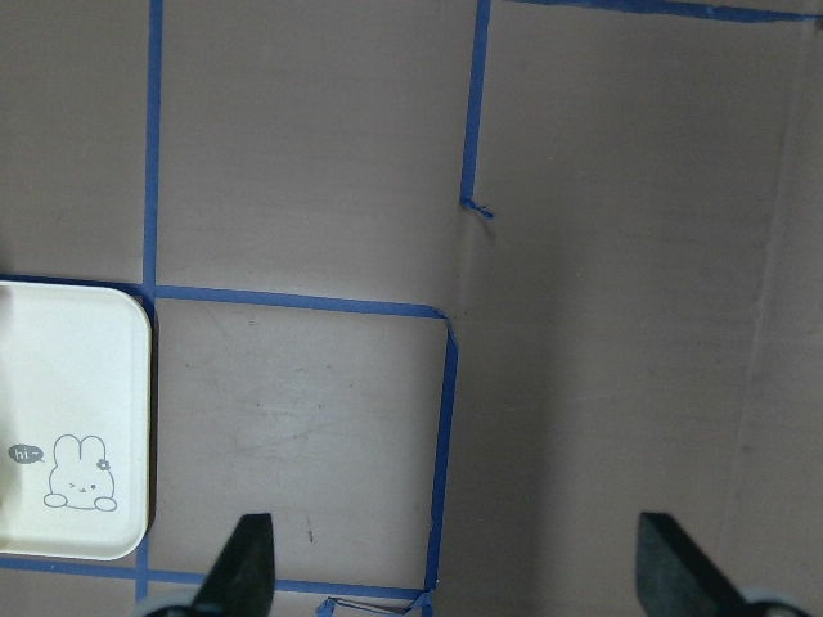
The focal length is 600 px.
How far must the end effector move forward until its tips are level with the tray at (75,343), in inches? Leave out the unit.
12.1
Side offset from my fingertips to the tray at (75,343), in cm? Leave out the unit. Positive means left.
28.2
